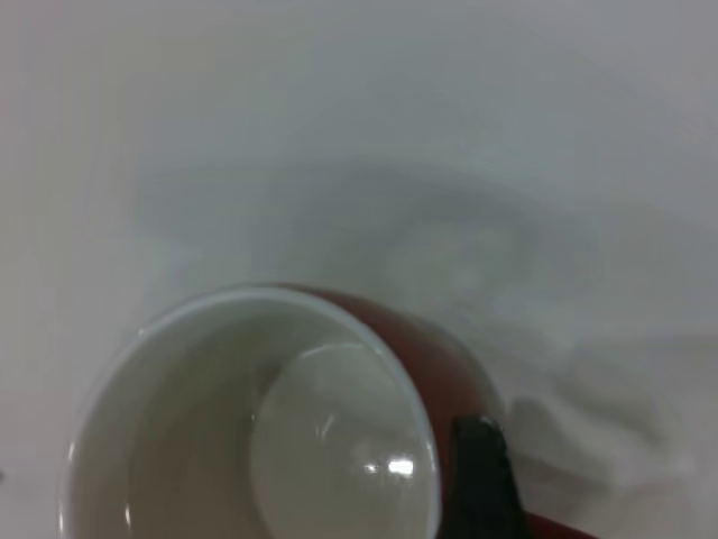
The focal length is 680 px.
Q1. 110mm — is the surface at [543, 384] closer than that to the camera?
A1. no

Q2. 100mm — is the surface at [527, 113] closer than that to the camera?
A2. no

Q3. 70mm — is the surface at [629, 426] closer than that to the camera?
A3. no

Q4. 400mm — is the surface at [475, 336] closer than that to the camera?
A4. yes

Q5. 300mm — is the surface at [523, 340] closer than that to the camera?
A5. yes

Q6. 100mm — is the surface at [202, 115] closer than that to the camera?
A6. no

